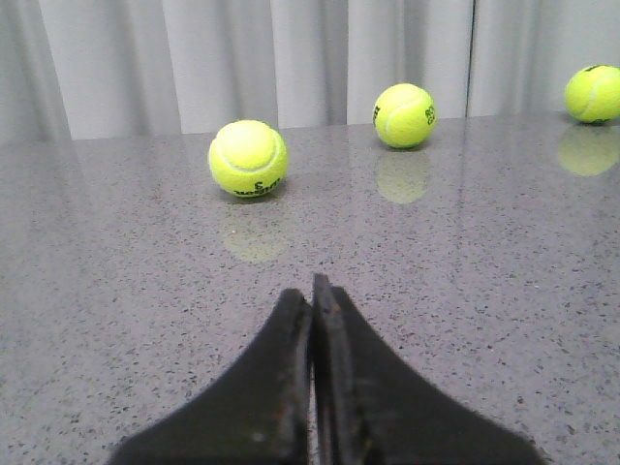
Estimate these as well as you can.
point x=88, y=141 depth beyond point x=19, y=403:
475mm
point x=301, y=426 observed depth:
64mm
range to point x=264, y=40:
619mm
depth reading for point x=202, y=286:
305mm
